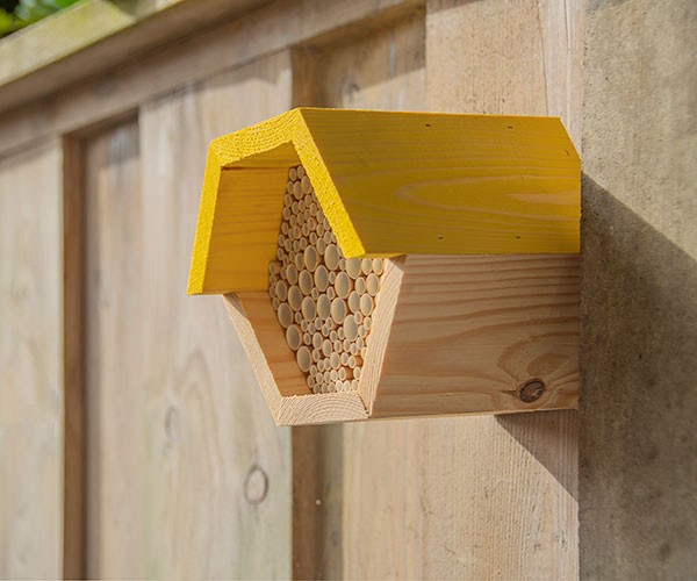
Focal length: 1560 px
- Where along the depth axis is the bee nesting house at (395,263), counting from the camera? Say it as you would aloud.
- Eighty-one centimetres.
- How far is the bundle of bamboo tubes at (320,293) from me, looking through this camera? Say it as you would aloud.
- Ninety-two centimetres.
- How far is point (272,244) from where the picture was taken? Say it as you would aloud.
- Ninety-six centimetres.
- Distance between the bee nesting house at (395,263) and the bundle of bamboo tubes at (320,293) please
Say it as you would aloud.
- Twelve centimetres.
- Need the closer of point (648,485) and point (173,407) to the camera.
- Point (648,485).
